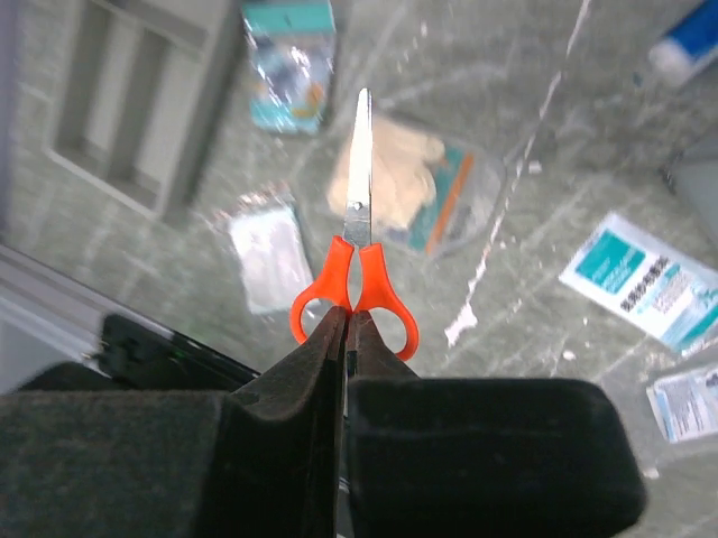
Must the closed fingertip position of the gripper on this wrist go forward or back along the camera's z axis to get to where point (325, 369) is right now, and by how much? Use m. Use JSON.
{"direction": "back", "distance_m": 0.058}

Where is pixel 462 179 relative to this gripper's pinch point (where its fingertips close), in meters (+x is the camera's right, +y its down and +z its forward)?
(0.074, -0.081, 0.180)

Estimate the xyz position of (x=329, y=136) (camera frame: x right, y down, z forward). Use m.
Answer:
(-0.031, -0.106, 0.359)

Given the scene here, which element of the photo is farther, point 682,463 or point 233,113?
point 233,113

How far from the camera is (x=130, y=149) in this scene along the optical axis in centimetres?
41.1

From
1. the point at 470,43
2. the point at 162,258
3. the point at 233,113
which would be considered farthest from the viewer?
the point at 162,258

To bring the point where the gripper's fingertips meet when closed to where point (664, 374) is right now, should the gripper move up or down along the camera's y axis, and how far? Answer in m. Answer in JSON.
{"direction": "down", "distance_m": 0.061}

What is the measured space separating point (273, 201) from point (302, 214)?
0.097 ft

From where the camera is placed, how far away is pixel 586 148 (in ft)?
0.992

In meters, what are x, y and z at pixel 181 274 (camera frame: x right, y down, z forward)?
(-0.183, 0.008, 0.431)

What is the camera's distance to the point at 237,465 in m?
0.031

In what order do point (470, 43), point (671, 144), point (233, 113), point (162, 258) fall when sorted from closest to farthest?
point (671, 144), point (470, 43), point (233, 113), point (162, 258)

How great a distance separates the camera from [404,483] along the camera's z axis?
31 mm

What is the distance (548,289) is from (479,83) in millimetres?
159

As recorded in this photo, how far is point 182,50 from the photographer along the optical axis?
1.268 feet

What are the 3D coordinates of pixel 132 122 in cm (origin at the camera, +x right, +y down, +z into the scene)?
(-21.4, -13.1, 39.9)

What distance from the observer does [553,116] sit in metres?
0.305

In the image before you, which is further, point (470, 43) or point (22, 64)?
point (22, 64)

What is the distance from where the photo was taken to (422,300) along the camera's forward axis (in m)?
0.359

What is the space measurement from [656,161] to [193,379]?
16.89 inches

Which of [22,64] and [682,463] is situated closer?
[682,463]

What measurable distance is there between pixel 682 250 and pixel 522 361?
0.134 metres

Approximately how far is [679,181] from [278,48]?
30.2 cm

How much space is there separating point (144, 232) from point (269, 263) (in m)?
0.146

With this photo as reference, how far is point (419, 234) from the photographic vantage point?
1.138 ft

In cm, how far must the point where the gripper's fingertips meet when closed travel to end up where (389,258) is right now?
21.4

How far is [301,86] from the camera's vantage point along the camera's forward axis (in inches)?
13.73
